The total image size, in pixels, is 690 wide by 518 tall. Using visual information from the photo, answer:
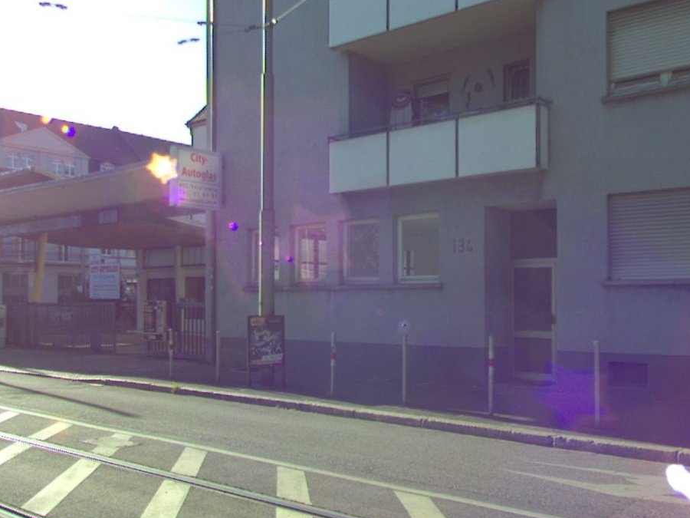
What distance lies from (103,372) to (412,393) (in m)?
8.34

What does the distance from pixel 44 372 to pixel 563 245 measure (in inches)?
475

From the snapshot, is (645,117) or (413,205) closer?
(645,117)

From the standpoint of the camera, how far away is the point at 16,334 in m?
25.1

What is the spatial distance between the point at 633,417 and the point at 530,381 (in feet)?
12.5

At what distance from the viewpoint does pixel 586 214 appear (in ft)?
39.6

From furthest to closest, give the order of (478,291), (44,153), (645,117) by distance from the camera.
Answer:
(44,153), (478,291), (645,117)

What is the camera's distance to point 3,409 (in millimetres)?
10858

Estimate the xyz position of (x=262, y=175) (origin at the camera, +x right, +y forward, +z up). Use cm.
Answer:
(-150, 1399, 147)

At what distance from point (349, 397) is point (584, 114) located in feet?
18.7

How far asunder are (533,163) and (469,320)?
9.43ft

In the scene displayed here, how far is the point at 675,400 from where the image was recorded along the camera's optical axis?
35.6 feet

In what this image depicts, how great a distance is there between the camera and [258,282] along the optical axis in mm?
17230

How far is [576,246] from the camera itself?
39.9 ft

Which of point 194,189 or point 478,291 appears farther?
point 194,189

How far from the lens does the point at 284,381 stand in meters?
14.5

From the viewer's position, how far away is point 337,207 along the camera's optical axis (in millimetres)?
15543

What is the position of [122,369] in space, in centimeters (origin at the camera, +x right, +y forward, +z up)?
(-519, 1773, -251)

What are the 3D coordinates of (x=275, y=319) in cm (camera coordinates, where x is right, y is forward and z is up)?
(-125, 1376, -106)

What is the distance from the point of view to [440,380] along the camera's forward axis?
13.7 meters

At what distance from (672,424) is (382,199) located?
7.16m

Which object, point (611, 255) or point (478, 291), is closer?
point (611, 255)

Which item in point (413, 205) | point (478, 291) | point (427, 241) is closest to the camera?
point (478, 291)
